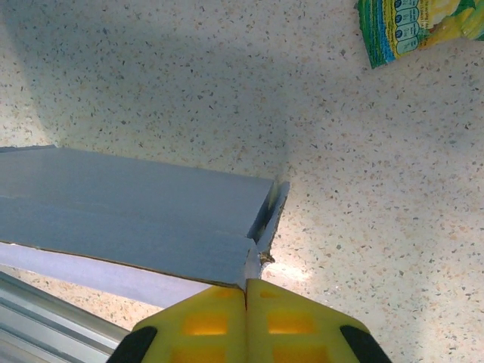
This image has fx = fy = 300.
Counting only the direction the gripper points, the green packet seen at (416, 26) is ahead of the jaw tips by 126 mm.
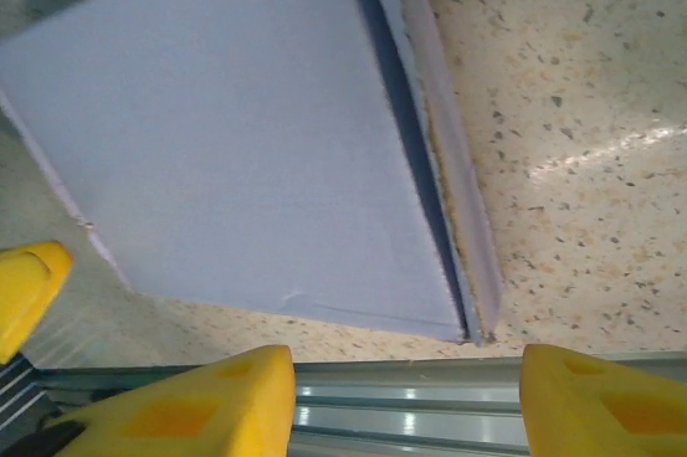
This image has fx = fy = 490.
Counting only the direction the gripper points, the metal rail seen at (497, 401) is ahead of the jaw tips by 84 mm.
